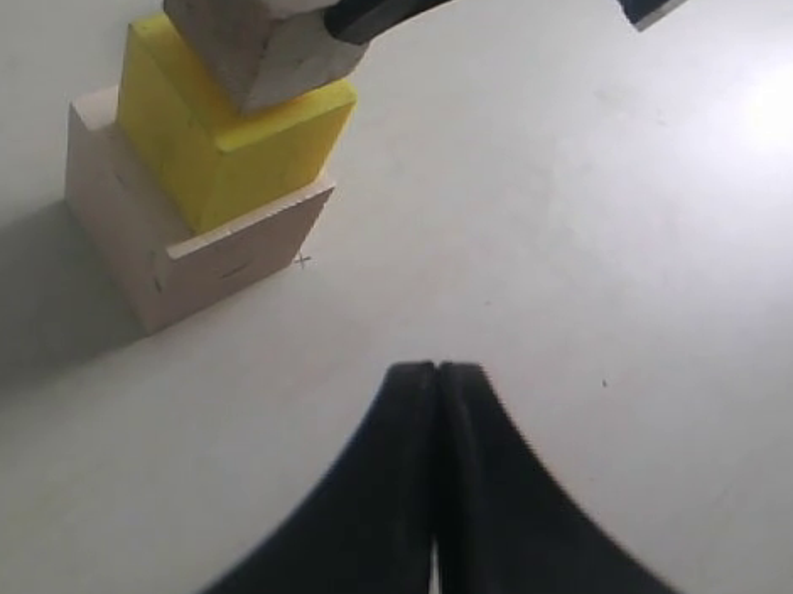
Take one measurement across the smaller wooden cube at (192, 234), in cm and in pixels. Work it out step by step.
Physical size ≈ 10.1 cm
Opposite edges: (65, 182), (277, 270)
Size in pixels = √((277 − 65)² + (270 − 182)²) = 230 px
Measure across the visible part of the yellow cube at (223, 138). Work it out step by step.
Physical size ≈ 7.8 cm
Opposite edges: (121, 101), (317, 173)
Size in pixels = √((317 − 121)² + (173 − 101)²) = 209 px
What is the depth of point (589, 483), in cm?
41.9
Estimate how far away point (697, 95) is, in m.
0.606
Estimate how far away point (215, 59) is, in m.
0.263
